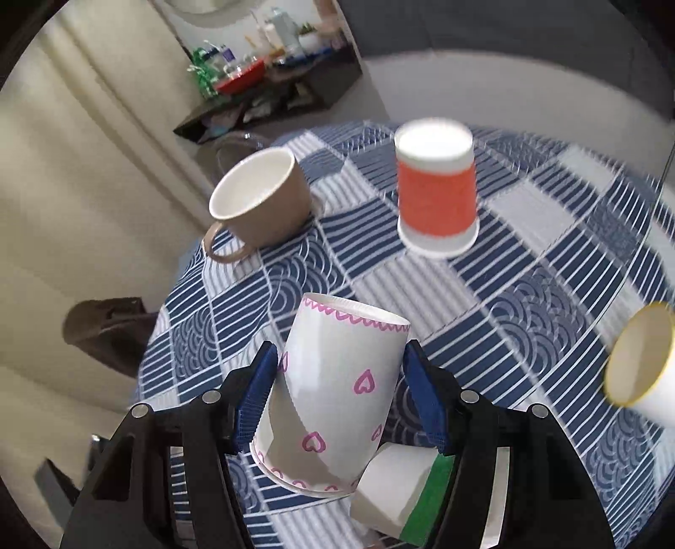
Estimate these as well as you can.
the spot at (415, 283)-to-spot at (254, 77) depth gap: 0.355 m
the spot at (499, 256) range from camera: 0.182 m
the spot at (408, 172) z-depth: 0.155 m
